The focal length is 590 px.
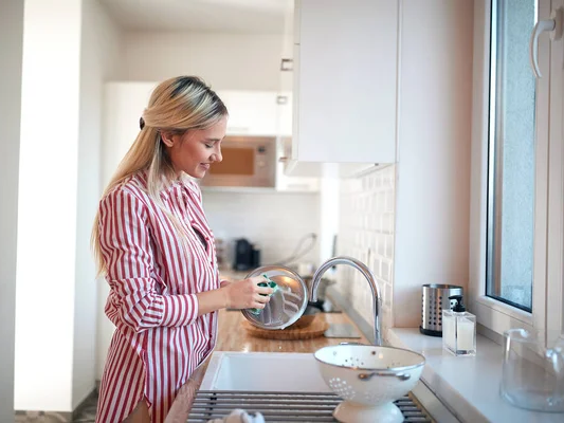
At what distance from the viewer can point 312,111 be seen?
6.21ft

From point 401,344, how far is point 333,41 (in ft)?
3.14

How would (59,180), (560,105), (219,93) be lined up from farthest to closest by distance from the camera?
1. (219,93)
2. (59,180)
3. (560,105)

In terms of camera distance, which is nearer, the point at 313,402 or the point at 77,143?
the point at 313,402

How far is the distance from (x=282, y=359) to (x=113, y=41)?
338 centimetres

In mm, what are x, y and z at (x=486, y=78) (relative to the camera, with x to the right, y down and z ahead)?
(623, -406, 1831)

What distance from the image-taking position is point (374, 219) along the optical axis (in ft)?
7.76

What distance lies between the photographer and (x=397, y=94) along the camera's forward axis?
190 cm

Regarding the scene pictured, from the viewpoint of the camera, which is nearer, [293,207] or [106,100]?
[106,100]

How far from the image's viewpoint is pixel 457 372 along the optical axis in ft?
4.48

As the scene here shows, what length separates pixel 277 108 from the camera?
4246mm

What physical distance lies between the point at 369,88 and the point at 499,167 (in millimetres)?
468

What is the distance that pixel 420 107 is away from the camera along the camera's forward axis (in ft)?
6.29

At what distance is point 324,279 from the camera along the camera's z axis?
3.45 m

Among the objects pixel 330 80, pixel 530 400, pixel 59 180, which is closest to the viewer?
pixel 530 400

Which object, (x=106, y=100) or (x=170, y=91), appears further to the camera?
(x=106, y=100)

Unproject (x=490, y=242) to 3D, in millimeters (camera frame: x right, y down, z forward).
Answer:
(631, 95, 1816)

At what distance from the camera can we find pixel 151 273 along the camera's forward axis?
1.48 metres

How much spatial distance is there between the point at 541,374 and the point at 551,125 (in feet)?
1.96

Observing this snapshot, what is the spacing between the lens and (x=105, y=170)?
4.13m

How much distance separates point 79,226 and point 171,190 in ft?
7.37

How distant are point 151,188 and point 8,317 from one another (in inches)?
39.9

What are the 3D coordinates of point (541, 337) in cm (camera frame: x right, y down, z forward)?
(49, 24, 114)
